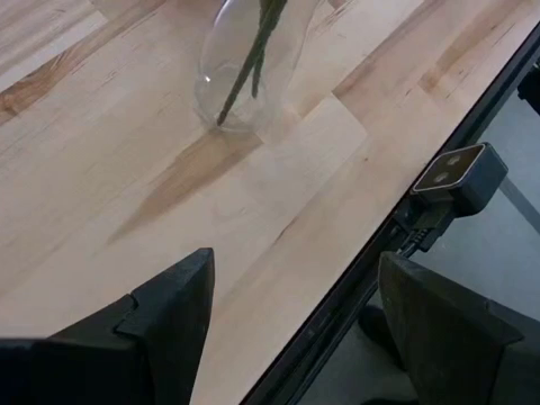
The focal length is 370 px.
[request] Could you work out the full three-part move from my fingertips to the stem @ (271, 17)? In mm, please. Count right and up and forward as positive.
[reply] (-9, 80, 88)
